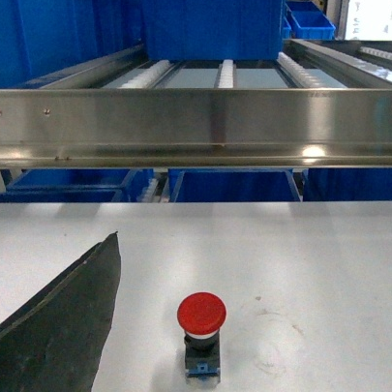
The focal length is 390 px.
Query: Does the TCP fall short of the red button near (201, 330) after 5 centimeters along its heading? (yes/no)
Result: Yes
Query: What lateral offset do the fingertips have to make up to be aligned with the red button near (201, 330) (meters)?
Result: Best guess: 0.039 meters left.
